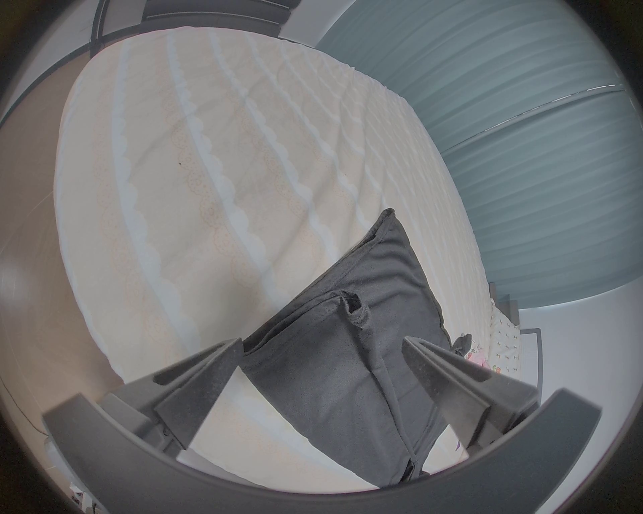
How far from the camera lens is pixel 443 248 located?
0.420 m

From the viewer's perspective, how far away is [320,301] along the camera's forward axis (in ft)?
0.540

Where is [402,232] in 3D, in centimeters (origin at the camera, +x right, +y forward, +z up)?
(13.3, 26.8, 4.1)

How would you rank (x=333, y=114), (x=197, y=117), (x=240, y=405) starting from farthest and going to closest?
(x=333, y=114) > (x=197, y=117) > (x=240, y=405)

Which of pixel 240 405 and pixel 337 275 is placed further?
pixel 337 275

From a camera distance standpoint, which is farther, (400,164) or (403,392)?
(400,164)

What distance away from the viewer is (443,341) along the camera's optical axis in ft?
1.017

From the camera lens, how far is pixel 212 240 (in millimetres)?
123

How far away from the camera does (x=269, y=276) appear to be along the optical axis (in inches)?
5.71

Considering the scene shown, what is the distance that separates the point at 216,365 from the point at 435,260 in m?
0.438

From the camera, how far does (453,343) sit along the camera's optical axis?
1.208 feet

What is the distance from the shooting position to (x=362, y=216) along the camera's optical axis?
23.2 cm

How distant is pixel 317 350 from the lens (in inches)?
5.92

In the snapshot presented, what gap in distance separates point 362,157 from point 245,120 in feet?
0.625

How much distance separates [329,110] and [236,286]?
32.6 cm

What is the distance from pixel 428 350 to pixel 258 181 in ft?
0.609

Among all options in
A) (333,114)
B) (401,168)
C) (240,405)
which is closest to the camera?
(240,405)

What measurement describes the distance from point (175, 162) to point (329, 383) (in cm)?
24.9

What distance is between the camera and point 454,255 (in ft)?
1.586

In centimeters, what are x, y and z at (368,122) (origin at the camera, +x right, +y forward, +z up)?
(11.3, 33.9, 31.7)

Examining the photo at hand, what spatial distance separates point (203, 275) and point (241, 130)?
0.157 metres

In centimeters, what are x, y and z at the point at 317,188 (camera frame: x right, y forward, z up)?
(-0.4, 19.6, 8.0)

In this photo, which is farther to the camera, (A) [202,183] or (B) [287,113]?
(B) [287,113]
